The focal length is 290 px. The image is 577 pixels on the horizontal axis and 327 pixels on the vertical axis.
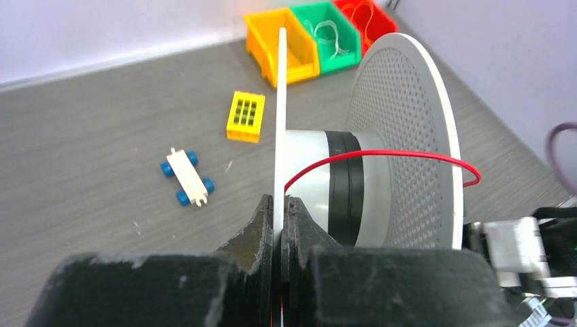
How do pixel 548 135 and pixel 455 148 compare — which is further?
pixel 548 135

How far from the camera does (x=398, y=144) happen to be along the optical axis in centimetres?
15.1

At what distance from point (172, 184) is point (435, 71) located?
1.611ft

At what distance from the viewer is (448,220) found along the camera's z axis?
0.107m

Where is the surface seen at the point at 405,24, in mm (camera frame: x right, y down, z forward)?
(360, -430, 901)

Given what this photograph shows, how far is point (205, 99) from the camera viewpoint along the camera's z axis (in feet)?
2.069

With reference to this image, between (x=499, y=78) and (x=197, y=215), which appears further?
(x=499, y=78)

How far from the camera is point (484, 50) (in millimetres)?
749

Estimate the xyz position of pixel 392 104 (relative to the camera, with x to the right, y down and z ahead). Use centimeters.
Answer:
(5.6, -3.2, 15.8)

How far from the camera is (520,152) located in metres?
0.697

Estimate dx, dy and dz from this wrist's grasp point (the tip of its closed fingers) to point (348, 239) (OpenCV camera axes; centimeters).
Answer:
(3.6, 2.3, 1.4)

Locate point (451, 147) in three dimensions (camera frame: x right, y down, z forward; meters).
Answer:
(0.060, -0.006, 0.108)

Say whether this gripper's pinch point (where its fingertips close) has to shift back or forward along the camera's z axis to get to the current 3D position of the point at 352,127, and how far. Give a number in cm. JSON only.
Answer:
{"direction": "forward", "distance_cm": 7.1}

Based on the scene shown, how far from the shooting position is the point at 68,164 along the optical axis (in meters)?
0.515

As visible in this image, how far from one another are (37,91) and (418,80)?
71.9 centimetres

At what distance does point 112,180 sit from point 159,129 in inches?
5.07

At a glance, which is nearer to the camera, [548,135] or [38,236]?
[38,236]

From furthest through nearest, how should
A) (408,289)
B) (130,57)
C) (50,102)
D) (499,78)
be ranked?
(499,78) > (130,57) > (50,102) > (408,289)

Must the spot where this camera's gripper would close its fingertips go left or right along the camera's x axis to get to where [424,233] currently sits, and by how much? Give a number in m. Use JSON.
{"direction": "right", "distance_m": 0.060}

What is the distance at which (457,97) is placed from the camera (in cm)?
76.0

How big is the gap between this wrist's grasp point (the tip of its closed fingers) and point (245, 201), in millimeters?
393

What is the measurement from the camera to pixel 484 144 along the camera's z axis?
690 mm

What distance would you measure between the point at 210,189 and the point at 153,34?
39.7 centimetres

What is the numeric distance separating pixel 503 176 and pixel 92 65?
3.082ft

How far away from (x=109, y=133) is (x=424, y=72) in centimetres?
58.8

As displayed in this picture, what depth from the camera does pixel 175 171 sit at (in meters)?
0.509

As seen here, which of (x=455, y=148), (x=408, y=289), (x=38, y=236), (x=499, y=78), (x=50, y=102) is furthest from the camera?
(x=499, y=78)
